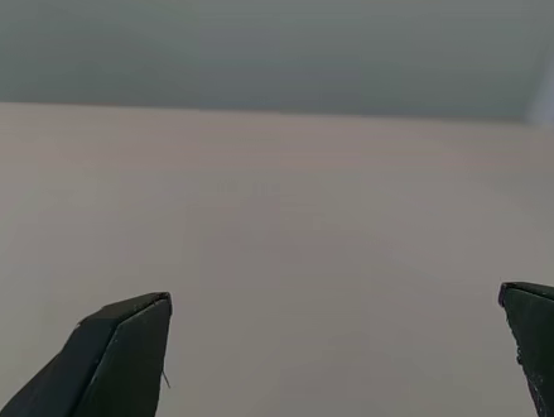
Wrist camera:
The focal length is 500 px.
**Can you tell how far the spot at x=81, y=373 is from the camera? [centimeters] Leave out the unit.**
6.5

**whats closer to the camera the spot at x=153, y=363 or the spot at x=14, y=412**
spot at x=14, y=412

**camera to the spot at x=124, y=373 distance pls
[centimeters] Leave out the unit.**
7.4

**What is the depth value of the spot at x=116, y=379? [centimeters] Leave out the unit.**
7.1

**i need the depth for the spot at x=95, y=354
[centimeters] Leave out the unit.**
6.9

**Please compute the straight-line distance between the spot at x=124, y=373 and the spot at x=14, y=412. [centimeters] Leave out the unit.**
1.7

